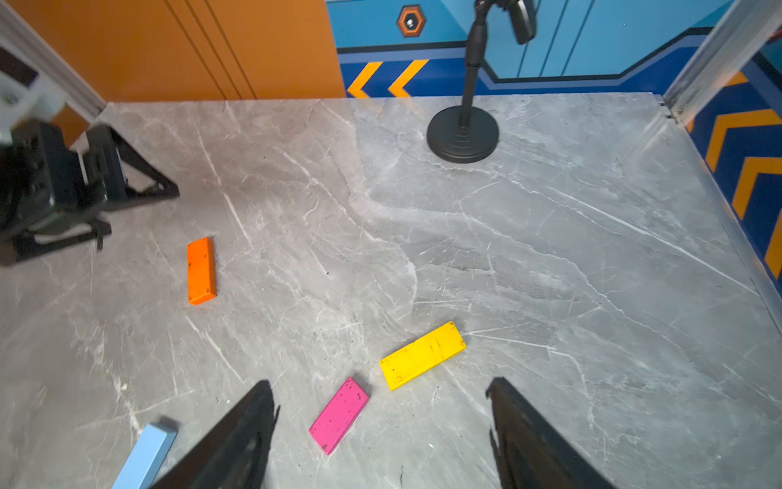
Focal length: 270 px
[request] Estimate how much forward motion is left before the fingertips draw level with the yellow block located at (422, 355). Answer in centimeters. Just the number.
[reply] 14.6
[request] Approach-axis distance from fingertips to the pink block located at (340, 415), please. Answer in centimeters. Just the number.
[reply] 10.8
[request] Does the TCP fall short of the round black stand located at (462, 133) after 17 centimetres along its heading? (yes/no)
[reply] yes
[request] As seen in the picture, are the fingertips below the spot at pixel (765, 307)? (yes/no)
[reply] yes
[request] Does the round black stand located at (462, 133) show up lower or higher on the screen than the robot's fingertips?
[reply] higher
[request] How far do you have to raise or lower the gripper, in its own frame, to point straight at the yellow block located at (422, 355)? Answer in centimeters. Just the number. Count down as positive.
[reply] 14.5
